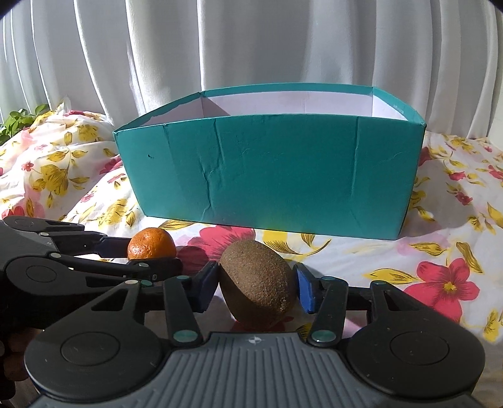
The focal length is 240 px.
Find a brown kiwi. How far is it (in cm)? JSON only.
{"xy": [257, 281], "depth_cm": 11.4}
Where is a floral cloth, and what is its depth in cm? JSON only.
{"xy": [446, 260], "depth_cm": 15.5}
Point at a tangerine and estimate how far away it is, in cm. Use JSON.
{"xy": [151, 243], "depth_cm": 17.4}
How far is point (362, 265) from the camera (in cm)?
17.2
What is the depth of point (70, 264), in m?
0.103
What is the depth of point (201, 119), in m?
0.166
